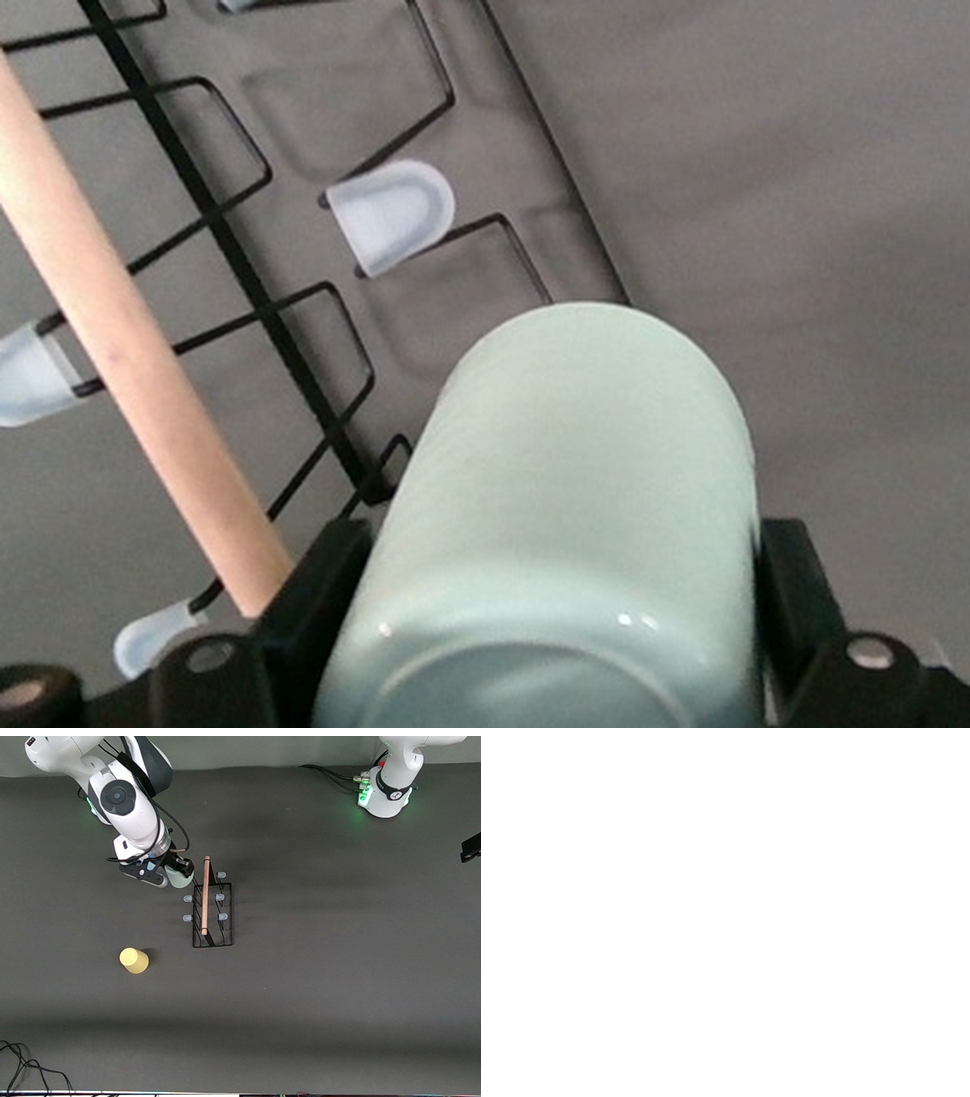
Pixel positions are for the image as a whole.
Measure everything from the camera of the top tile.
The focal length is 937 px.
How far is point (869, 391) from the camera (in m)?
0.368
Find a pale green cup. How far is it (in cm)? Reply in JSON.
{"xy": [554, 557], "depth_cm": 11.7}
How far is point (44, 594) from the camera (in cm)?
40.4
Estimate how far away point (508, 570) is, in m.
0.116
